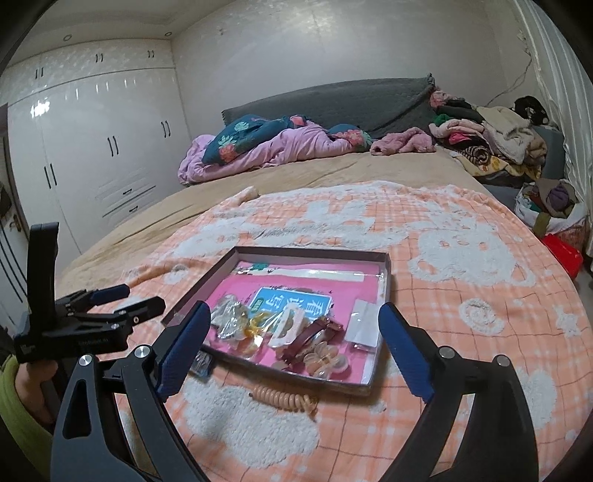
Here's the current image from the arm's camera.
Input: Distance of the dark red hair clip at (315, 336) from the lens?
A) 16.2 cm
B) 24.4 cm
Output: B
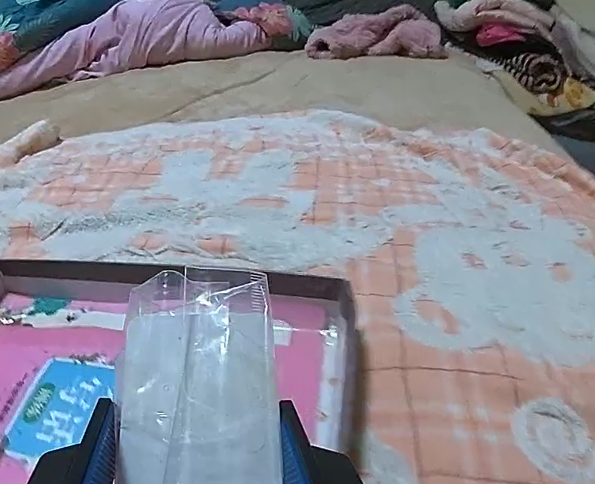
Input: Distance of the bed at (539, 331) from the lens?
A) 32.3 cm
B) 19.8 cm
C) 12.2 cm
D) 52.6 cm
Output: A
